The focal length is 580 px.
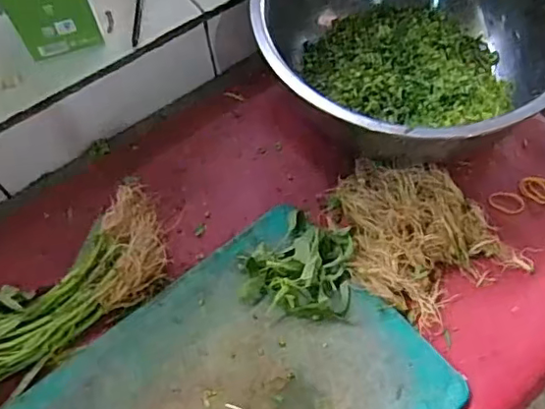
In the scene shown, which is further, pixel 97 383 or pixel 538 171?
pixel 538 171

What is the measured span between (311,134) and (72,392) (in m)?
0.392

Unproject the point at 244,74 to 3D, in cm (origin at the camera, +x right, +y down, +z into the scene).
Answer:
(-3.7, -17.7, 79.7)

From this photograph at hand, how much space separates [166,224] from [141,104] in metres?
0.179

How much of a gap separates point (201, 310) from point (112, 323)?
9.6 cm

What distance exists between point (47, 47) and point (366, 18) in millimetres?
410

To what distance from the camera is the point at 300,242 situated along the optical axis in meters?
0.639

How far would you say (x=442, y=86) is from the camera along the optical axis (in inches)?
25.88

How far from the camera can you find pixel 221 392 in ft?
1.907

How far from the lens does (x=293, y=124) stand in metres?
0.740

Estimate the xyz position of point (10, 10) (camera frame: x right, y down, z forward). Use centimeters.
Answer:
(-26.7, -20.0, 62.9)

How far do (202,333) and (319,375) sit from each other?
0.422 feet

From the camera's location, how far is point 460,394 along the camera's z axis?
566mm

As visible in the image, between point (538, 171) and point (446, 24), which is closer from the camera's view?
point (538, 171)

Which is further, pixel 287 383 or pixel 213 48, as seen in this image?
pixel 213 48

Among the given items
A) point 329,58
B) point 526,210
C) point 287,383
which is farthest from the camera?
point 329,58

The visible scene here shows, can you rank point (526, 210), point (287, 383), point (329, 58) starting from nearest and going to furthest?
1. point (287, 383)
2. point (526, 210)
3. point (329, 58)

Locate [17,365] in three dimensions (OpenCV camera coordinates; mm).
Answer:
(-248, 158, 596)

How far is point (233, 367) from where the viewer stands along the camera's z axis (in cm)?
59.3

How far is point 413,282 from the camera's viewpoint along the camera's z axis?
0.615 metres

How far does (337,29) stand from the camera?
80.1 cm

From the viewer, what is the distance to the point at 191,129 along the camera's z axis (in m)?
0.765

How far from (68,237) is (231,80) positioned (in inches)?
11.50
